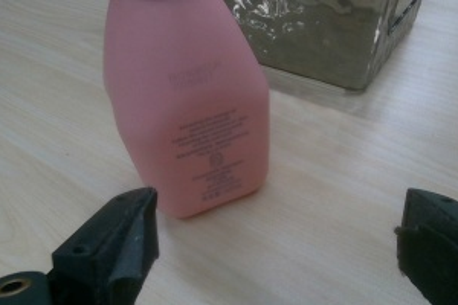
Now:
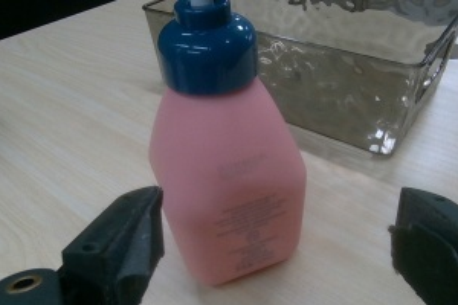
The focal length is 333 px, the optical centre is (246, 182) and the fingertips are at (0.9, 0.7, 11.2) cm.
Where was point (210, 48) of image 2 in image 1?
out of view
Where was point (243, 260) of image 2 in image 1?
[209, 188]
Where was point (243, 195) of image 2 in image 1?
[200, 109]
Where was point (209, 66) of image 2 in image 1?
out of view
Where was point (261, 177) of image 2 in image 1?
[218, 88]
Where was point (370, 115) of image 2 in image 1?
[340, 50]
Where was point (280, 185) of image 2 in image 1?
[239, 99]
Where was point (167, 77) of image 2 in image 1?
out of view
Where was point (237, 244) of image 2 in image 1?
[200, 169]
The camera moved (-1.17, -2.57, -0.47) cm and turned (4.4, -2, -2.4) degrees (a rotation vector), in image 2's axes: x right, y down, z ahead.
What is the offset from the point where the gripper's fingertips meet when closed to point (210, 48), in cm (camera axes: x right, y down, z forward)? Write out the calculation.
Match in image 1: out of view, so can't triangulate
Depth ≈ 11.6 cm
Right of the camera = (x - centre x) × depth / focal length = (210 - 246) × 11.6 / 333 = -1.3 cm
Down from the camera = (y - centre y) × depth / focal length = (48 - 182) × 11.6 / 333 = -4.7 cm
From the fingertips = (right, down, depth) - fingertips = (-1.3, -4.7, 11.6) - (0.9, 0.7, 11.2) = (-2.2, -5.4, 0.4) cm
Between the fingers? no
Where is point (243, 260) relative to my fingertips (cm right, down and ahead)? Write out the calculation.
Match in image 1: (209, 188)
Lens distortion: small
Corrected for the turn = (209, 188) rotated by (-4.4, 2, 2.4) degrees = (220, 212)
Parallax in y = 212 - 260 = -48 px
Pixels from centre = 212 - 182 = 30 px
Depth = (focal length × move down - pixels from centre × move ahead) / parallax = (333 × (-2.57) - 30 × (-0.47)) / (-48) = (-855.81 - (-14.1)) / (-48) = -841.71 / (-48) = 17.5 cm
Right of the camera = (x - centre x) × depth / focal length = (243 - 246) × 17.5 / 333 = -0.2 cm
Down from the camera = (y - centre y) × depth / focal length = (260 - 182) × 17.5 / 333 = 4.1 cm
From the fingertips = (right, down, depth) - fingertips = (-0.2, 4.1, 17.5) - (0.9, 0.7, 11.2) = (-1.1, 3.4, 6.3) cm
Between the fingers? no
